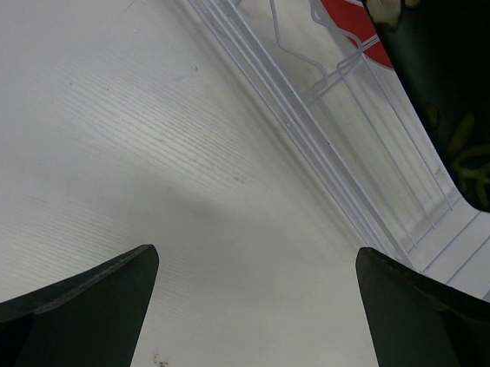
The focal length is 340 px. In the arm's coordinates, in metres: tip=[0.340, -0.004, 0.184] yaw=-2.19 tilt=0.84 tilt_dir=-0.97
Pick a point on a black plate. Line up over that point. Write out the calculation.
Black plate: pixel (470, 60)
Going straight down, the gripper lands at: (197, 213)
Gap right in the image ~ 0.099 m
Gap up in the image ~ 0.087 m
Image right, in the arm's axes = (cos(yaw), sin(yaw)) = (cos(-2.19), sin(-2.19)) = (-0.580, -0.814)
Image up, in the arm's axes = (-sin(yaw), cos(yaw)) = (0.814, -0.580)
Move = gap right * image right + gap up * image up = 0.099 * (-0.580, -0.814) + 0.087 * (0.814, -0.580) = (0.013, -0.131) m
Target = tip + move = (0.340, -0.004) + (0.013, -0.131) = (0.353, -0.135) m
Distance to move = sqrt(0.013**2 + (-0.131)**2) = 0.132 m
Lined up to begin with (within 0.02 m)? 0.132 >= 0.02, so no
